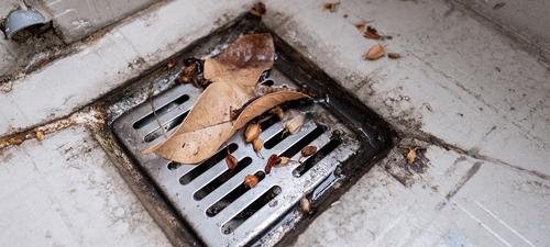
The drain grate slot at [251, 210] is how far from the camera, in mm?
Roughly 222 mm.

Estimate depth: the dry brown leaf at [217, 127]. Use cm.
The dry brown leaf at [217, 127] sits about 22 cm away.

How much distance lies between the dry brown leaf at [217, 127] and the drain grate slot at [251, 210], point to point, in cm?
5 cm

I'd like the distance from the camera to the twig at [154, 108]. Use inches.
It's about 10 in away.

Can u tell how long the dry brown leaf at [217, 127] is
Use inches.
Roughly 4 in at its longest.

